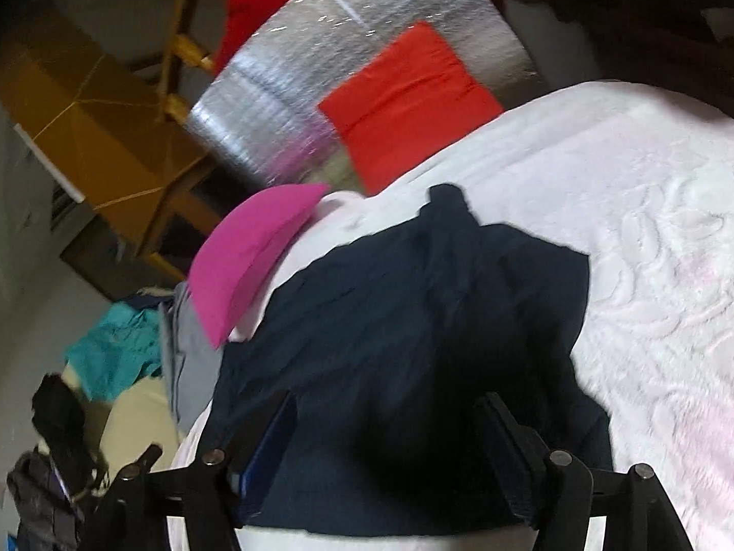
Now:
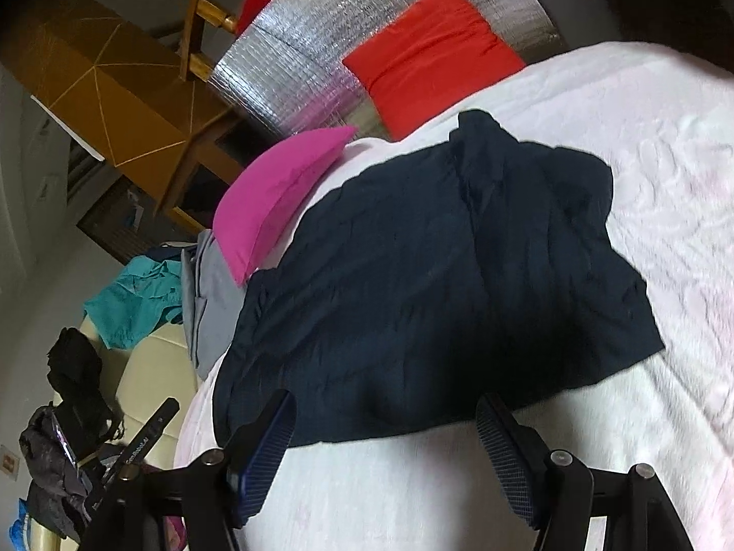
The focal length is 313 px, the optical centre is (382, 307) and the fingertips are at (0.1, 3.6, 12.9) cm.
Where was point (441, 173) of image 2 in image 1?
[407, 264]
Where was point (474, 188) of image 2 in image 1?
[438, 299]
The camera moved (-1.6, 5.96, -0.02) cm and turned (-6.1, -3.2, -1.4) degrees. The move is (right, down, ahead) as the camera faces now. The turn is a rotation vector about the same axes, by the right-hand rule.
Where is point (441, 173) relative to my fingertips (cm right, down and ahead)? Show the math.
Same point in image 1: (407, 264)
Lens distortion: too large to triangulate
Depth ≈ 27.6 cm
Right of the camera ≈ 5.7 cm
Down from the camera ≈ -12.9 cm
Offset = (right, down, depth) - fingertips = (5.7, -12.9, 27.6) - (0.1, 3.6, 12.9) = (5.6, -16.5, 14.7) cm
Between the fingers? no
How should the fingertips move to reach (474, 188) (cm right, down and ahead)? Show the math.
Same point in image 1: (438, 299)
Lens distortion: too large to triangulate
Depth ≈ 21.5 cm
Right of the camera ≈ 6.9 cm
Down from the camera ≈ -8.9 cm
Offset = (right, down, depth) - fingertips = (6.9, -8.9, 21.5) - (0.1, 3.6, 12.9) = (6.8, -12.5, 8.6) cm
Between the fingers? no
